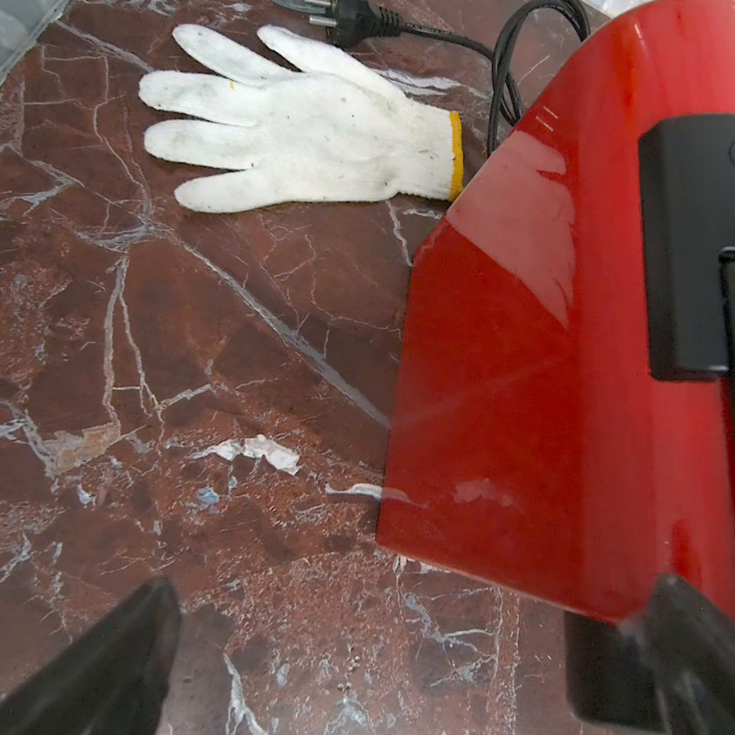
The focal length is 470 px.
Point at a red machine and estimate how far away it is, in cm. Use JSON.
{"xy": [634, 429], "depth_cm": 11.5}
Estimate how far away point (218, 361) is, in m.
0.264
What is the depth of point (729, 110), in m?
0.138
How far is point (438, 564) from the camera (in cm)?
19.5
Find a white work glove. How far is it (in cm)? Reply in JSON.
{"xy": [320, 134], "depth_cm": 31.5}
